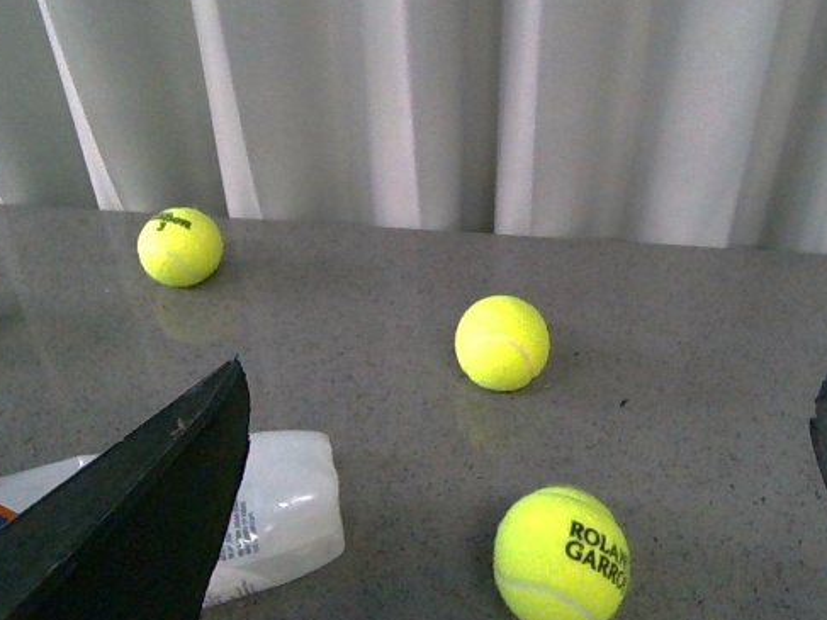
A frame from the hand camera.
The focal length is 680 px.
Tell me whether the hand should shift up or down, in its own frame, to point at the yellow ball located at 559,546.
Down.
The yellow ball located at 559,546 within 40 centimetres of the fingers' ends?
Yes.
